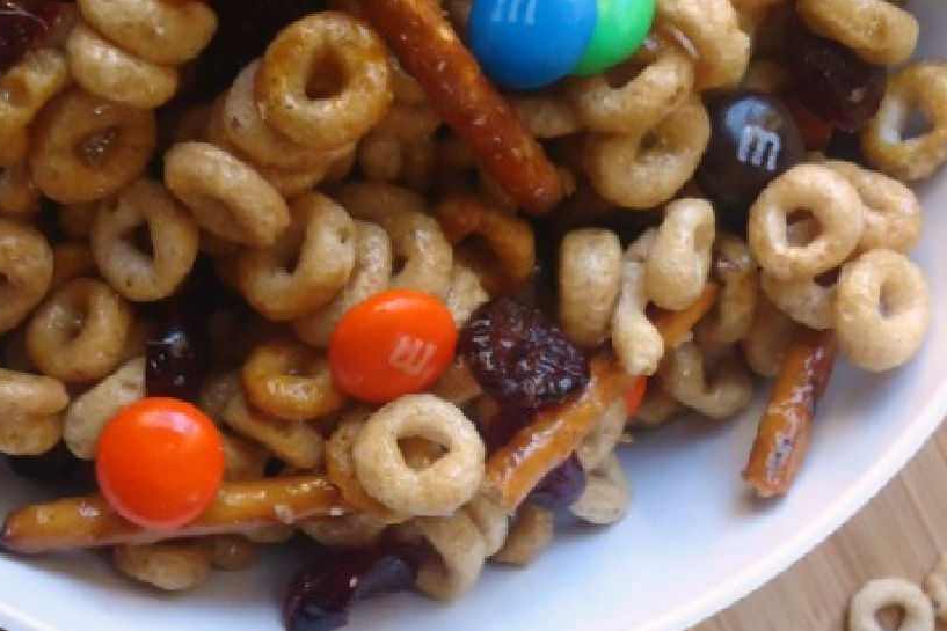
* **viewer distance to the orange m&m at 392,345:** 22 centimetres
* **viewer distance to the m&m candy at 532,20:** 22 centimetres
